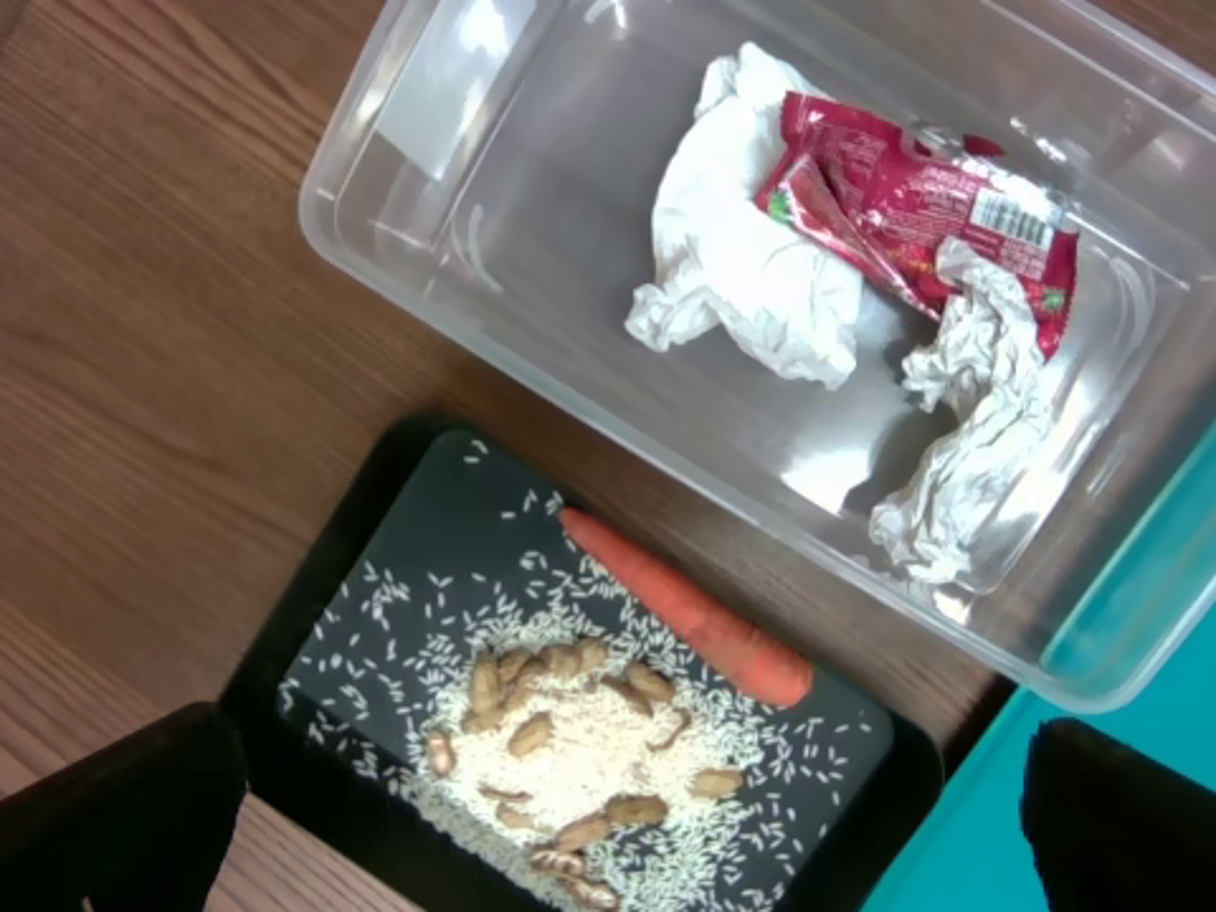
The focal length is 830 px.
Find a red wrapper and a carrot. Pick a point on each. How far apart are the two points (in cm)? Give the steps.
Red wrapper: at (877, 193), depth: about 30.9 cm
Carrot: at (753, 659), depth: about 34.4 cm
Difference in the image plane: about 18.8 cm
Depth difference = 34.4 - 30.9 = 3.5 cm
Total distance = sqrt(difference in the image plane^2 + depth difference^2) = sqrt(18.8^2 + 3.5^2) = 19.1 cm
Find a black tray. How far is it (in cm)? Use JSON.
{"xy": [449, 507], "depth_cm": 37.3}
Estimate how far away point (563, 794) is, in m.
0.376
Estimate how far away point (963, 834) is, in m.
0.369
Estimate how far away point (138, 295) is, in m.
0.379
